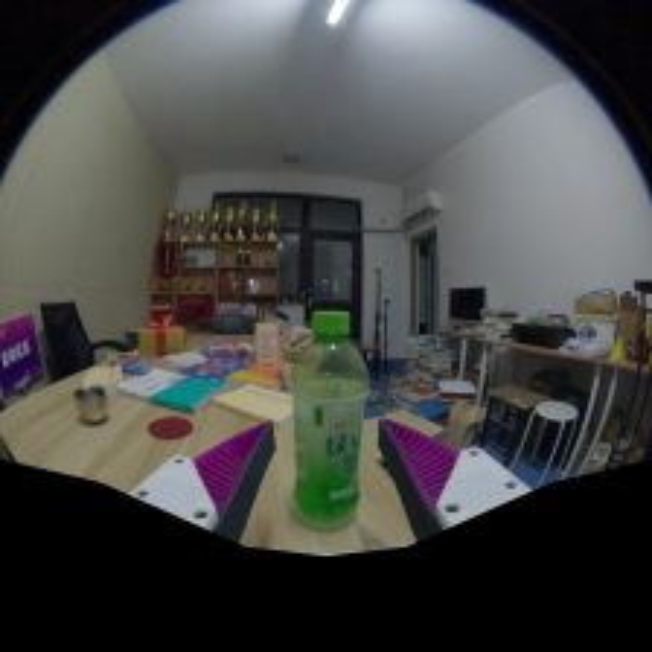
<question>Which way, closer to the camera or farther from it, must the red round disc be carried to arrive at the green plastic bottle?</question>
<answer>Closer.</answer>
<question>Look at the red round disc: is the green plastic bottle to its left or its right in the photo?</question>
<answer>Right.</answer>
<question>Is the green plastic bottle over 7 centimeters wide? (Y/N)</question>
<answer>N.</answer>
